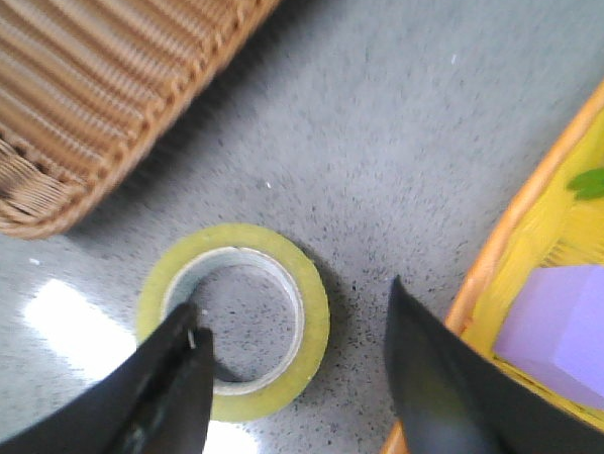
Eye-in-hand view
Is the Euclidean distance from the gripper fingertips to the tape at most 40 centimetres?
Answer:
Yes.
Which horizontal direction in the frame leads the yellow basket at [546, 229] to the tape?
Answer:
left
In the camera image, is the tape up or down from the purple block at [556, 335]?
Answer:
up
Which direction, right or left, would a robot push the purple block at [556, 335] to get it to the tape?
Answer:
left
